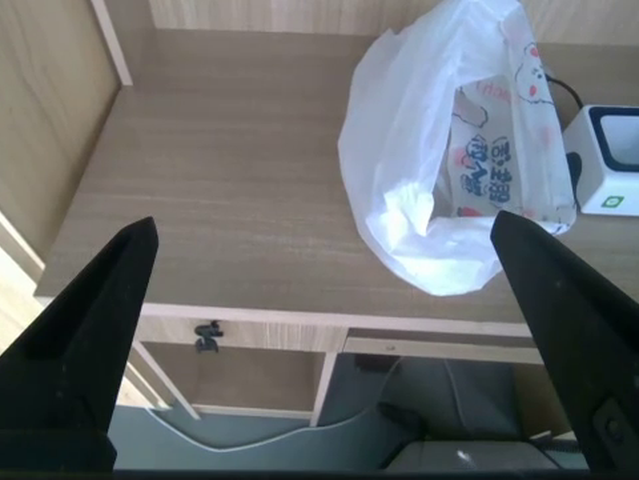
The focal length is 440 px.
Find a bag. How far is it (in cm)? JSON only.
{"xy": [449, 75], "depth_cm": 39.8}
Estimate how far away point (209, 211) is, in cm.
48.9
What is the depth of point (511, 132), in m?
0.52
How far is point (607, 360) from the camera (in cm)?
8.3
